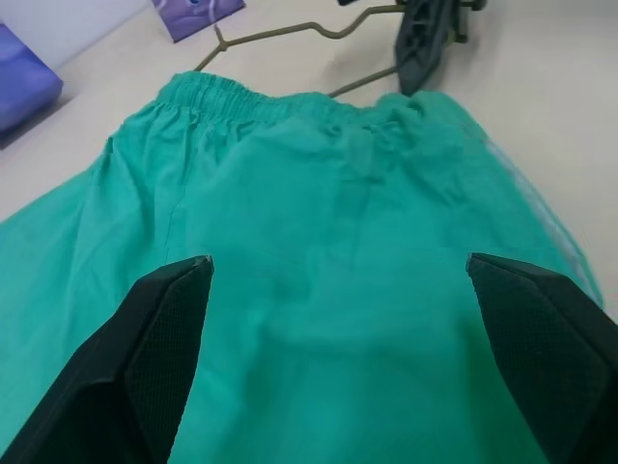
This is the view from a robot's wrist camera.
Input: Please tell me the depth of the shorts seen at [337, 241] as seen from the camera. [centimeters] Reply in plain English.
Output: The shorts seen at [337, 241] sits about 16.7 cm away.
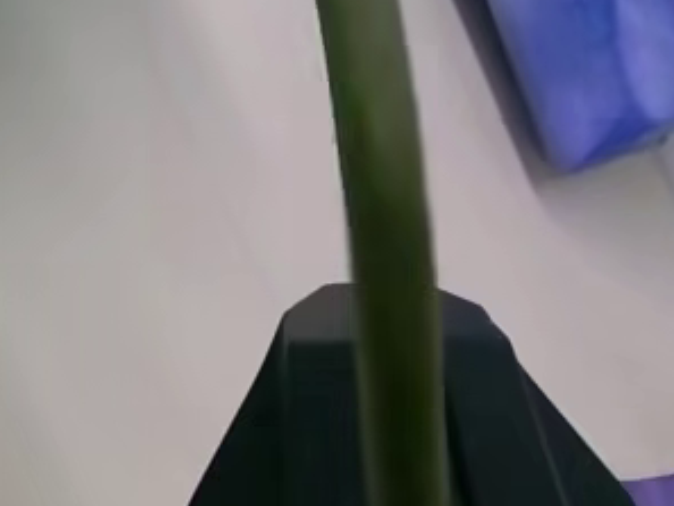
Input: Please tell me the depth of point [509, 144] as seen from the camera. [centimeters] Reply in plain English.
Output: Point [509, 144] sits about 47.8 cm away.
